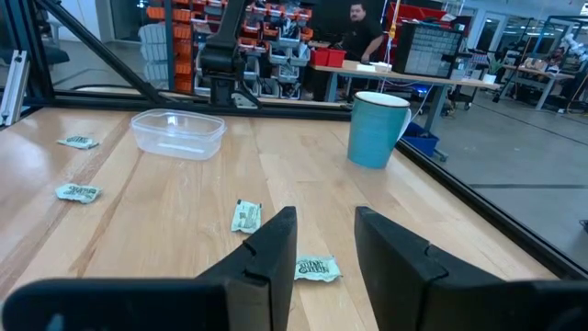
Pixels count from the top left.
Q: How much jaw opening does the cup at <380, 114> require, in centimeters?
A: Best guess: 8.8 cm.
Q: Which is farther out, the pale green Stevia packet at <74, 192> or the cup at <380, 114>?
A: The cup is deeper.
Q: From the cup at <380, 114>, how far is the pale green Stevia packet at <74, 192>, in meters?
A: roughly 0.442 m
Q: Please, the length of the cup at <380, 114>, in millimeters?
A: I'd put the cup at <380, 114> at 128 mm.
